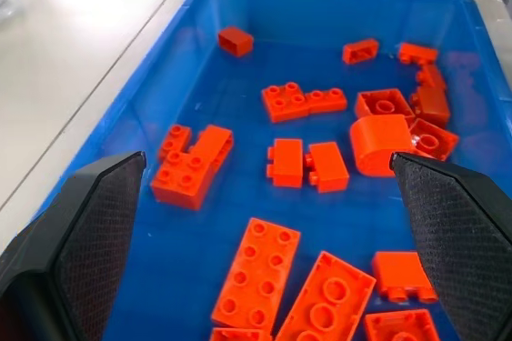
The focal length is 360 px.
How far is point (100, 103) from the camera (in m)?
0.30
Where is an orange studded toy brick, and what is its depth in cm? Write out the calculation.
Position in the image: (325, 314)
Endpoints: (296, 300), (354, 331)
Size in pixels = √((354 − 296)² + (331 − 300)²) = 66 px
Actual size ≈ 2.9 cm
Depth = focal length × actual size / size in pixels = 360 × 2.9 / 66 = 15.8 cm
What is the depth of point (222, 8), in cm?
33.6
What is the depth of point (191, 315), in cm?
18.8
